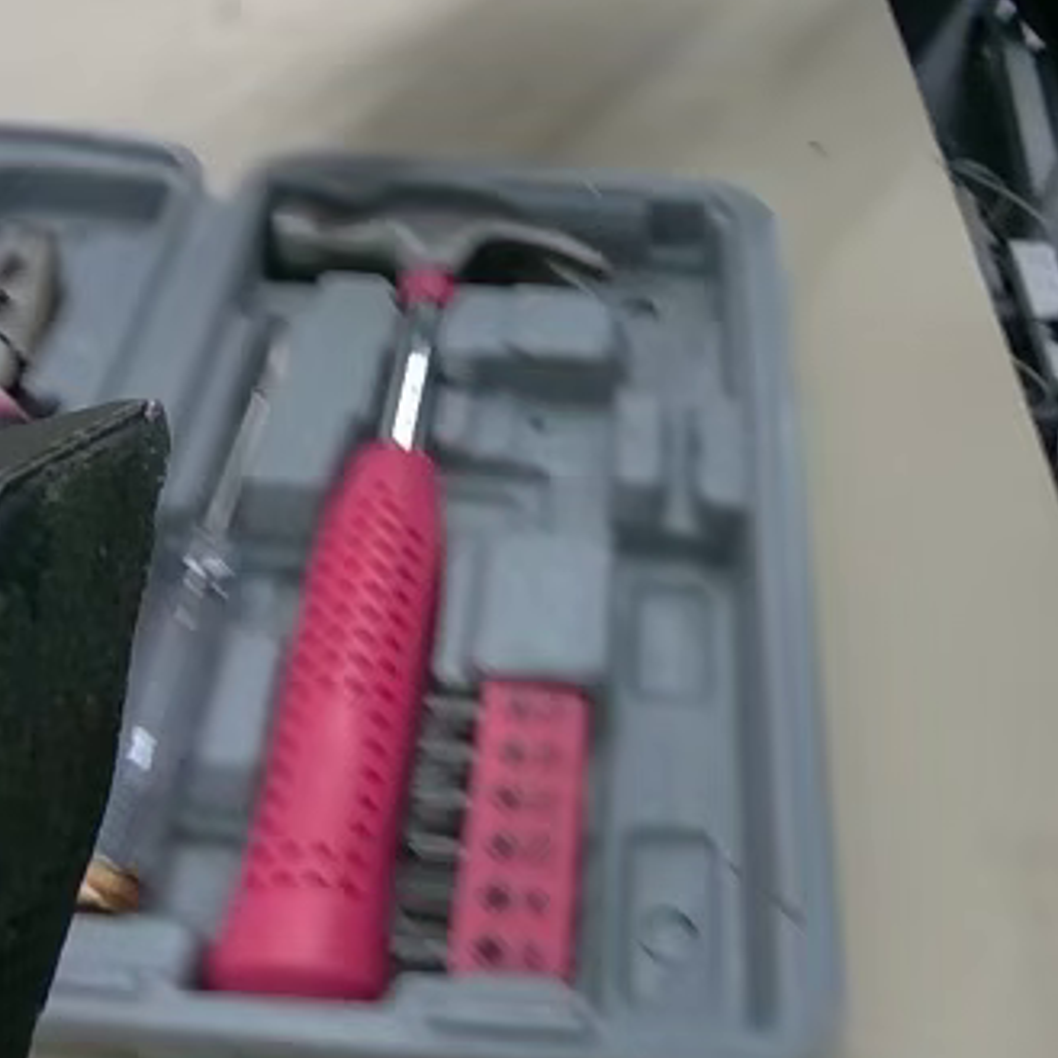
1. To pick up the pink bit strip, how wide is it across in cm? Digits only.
1.7
